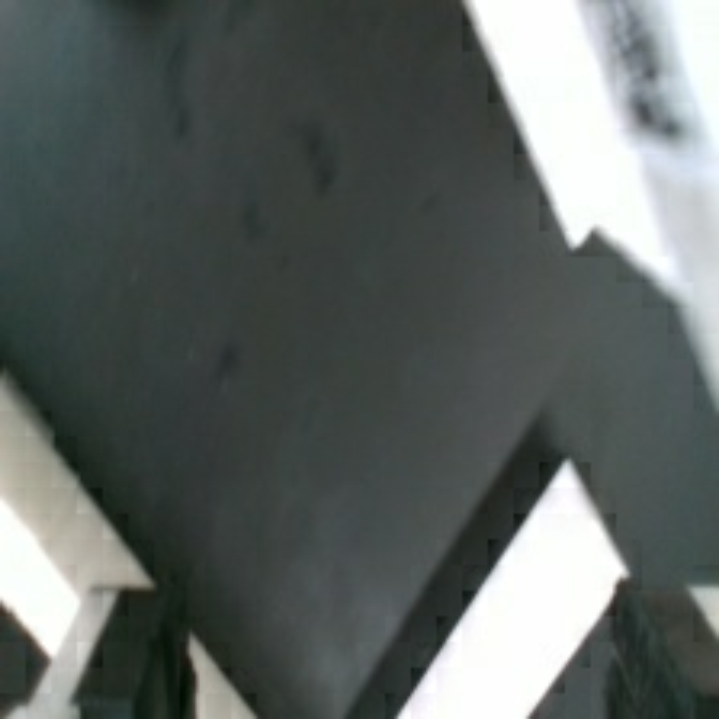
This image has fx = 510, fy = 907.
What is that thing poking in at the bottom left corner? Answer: Probably a dark gripper fingertip
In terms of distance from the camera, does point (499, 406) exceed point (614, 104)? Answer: Yes
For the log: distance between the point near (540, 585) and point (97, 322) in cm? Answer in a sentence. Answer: Measured in 3D, the distance from the point near (540, 585) to point (97, 322) is 19.0 centimeters.
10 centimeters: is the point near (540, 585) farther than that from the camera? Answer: Yes
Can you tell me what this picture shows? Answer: A blurry close-up of a large dark grey surface with bright white angular shapes around it and what look like dark gripper tips at the bottom corners.
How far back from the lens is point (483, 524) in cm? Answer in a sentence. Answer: Looking through the camera, point (483, 524) is about 22.8 centimeters away.
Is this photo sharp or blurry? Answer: Blurry and blocky
